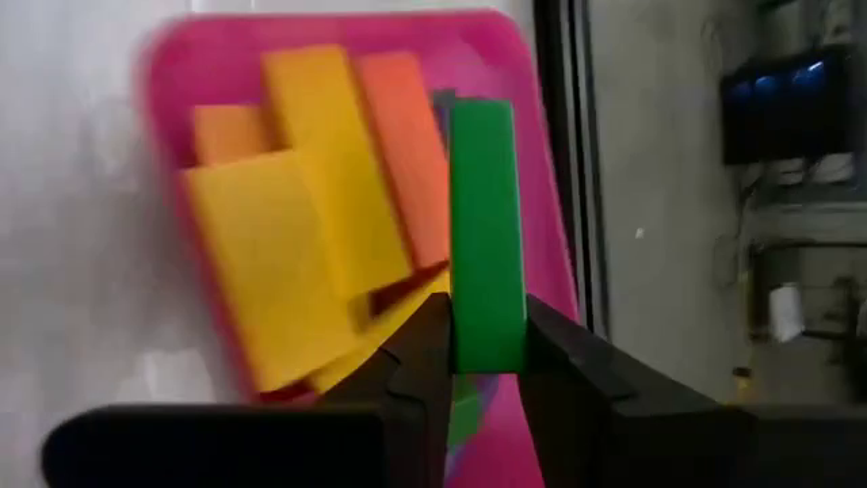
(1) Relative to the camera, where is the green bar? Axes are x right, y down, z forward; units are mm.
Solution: (11, -8, 92)
